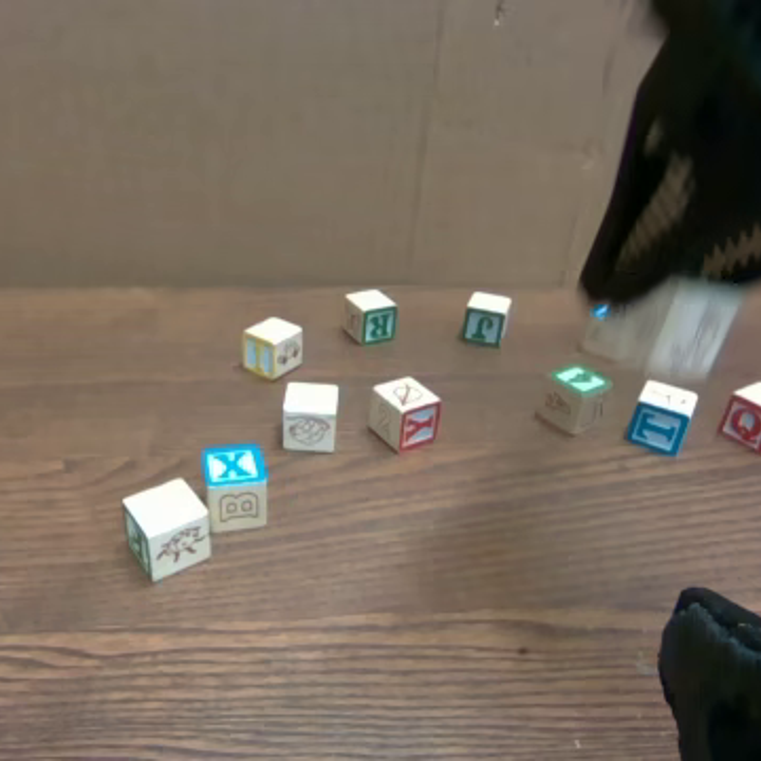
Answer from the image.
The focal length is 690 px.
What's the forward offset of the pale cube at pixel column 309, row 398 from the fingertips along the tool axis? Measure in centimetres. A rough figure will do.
29 centimetres.
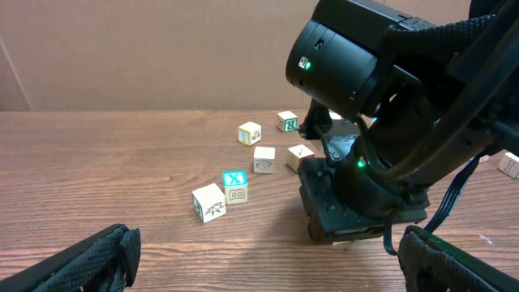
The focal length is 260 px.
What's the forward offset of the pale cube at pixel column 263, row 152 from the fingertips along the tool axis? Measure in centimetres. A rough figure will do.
29 centimetres.
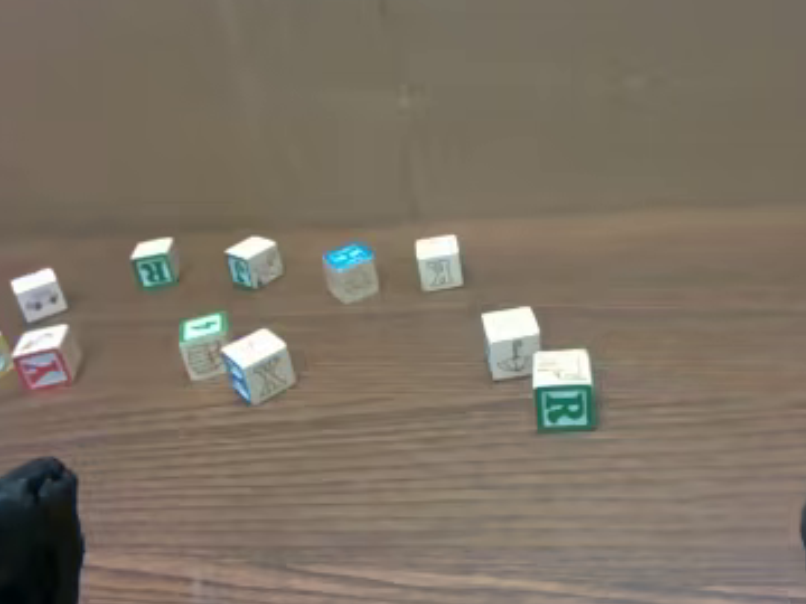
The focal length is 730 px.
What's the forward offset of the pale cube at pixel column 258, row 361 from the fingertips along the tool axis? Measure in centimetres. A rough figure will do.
29 centimetres.
